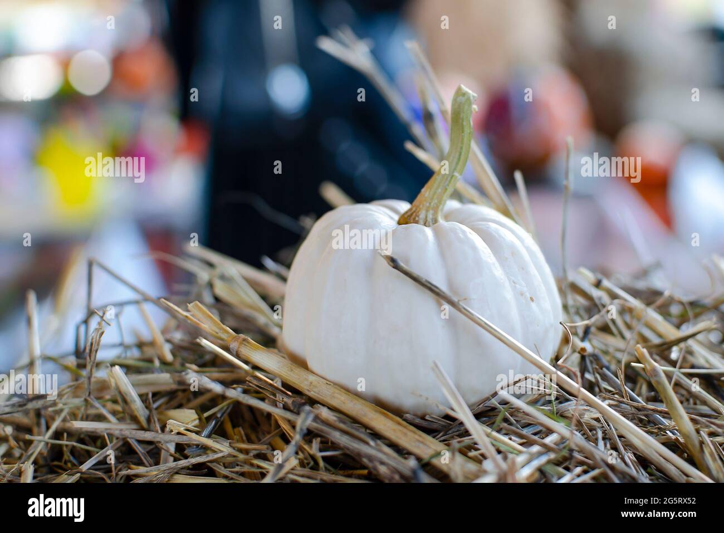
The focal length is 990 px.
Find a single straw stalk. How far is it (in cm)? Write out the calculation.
Location: (566, 385)
Opposite edges: (381, 254), (711, 480)
Apparent size = sqrt((711 - 381)**2 + (480 - 254)**2) = 400 px
Real size ~ 12.2 cm
Depth = focal length * real size / apparent size = 990 * 12.2 / 400 = 30.2 cm
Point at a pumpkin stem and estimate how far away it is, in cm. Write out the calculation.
Location: (448, 165)
Opposite edges: (422, 224), (473, 93)
Apparent size = sqrt((473 - 422)**2 + (224 - 93)**2) = 141 px
Real size ~ 4.6 cm
Depth = focal length * real size / apparent size = 990 * 4.6 / 141 = 32.3 cm
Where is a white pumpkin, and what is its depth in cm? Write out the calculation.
Location: (400, 312)
Opposite edges: (284, 335), (542, 254)
Apparent size = sqrt((542 - 284)**2 + (335 - 254)**2) = 270 px
Real size ~ 8.5 cm
Depth = focal length * real size / apparent size = 990 * 8.5 / 270 = 31.2 cm
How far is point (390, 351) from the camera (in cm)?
30.7
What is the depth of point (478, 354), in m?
0.309
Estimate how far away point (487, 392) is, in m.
0.314
